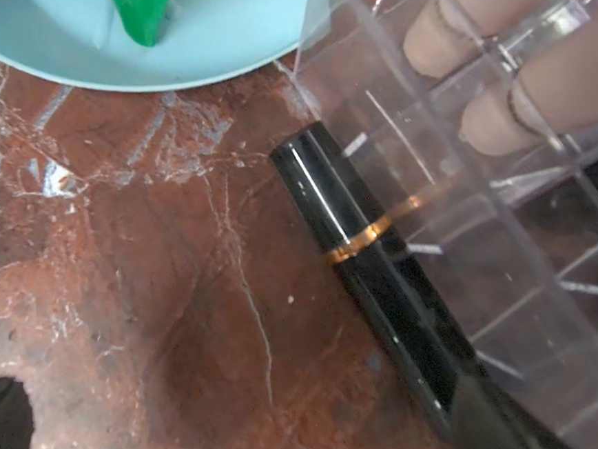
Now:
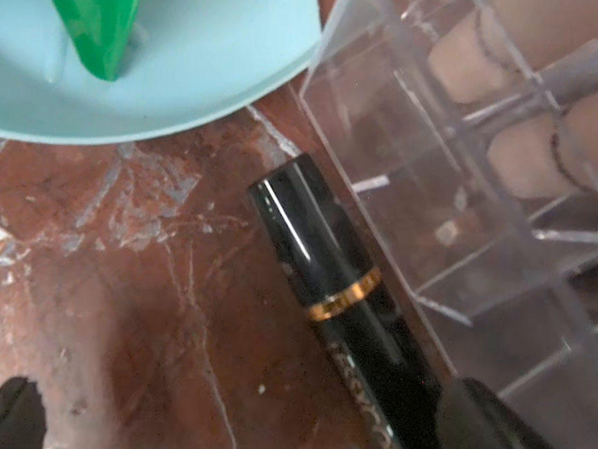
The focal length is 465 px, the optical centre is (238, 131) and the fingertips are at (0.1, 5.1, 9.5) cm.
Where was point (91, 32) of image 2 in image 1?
[135, 5]
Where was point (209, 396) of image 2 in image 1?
[245, 306]
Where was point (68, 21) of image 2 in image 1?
out of view
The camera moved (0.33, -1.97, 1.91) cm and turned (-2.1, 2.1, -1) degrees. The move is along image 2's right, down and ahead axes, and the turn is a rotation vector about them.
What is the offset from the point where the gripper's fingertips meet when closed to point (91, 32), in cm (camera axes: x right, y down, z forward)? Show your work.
Same point in image 1: (135, 5)
Lens distortion: small, but non-square pixels can throw off triangulation
Estimated depth ~ 12.1 cm
Right of the camera ~ -3.8 cm
Down from the camera ~ -2.4 cm
From the fingertips = (right, down, depth) - fingertips = (-3.8, -2.4, 12.1) - (0.1, 5.1, 9.5) = (-3.9, -7.5, 2.6) cm
Between the fingers? no
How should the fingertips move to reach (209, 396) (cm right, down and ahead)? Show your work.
Same point in image 1: (245, 306)
Lens distortion: small
Corrected for the turn = (245, 306) rotated by (2.1, -2.1, 1) degrees = (225, 287)
Parallax in y = 287 - 396 = -109 px
Pixels from centre = 287 - 131 = 156 px
Depth = (focal length * move down - pixels from centre * move ahead) / parallax = (465 * (-1.97) - 156 * 1.91) / (-109) = (-916.05 - 297.96) / (-109) = -1214.01 / (-109) = 11.1 cm
Right of the camera ~ -0.7 cm
Down from the camera ~ 5.9 cm
From the fingertips = (right, down, depth) - fingertips = (-0.7, 5.9, 11.1) - (0.1, 5.1, 9.5) = (-0.8, 0.8, 1.6) cm
Between the fingers? maybe
